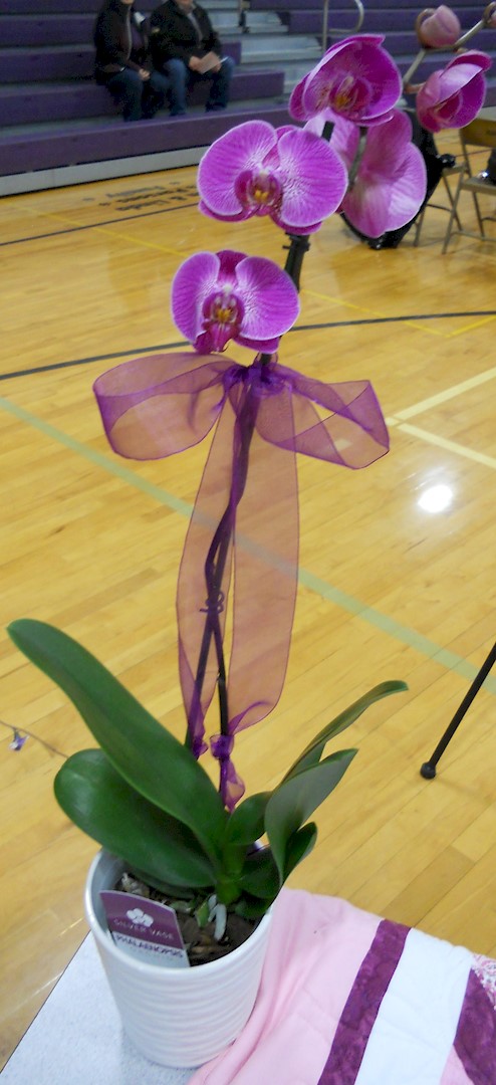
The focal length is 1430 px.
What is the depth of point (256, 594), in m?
1.040
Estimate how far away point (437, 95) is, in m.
0.886
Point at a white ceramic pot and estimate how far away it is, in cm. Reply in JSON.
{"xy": [176, 992], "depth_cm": 106.9}
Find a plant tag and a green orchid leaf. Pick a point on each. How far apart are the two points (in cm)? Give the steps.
Plant tag: pixel (145, 929), depth ≈ 106.2 cm
Green orchid leaf: pixel (128, 731), depth ≈ 101.5 cm
Gap in the image plane ≈ 15.3 cm
Depth gap = 106.2 - 101.5 = 4.7 cm
Distance = √(gap in the image plane² + depth gap²) = √(15.3² + 4.7²) = 16.0 cm
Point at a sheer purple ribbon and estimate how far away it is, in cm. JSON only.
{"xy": [238, 509], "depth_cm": 98.7}
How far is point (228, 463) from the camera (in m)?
0.968
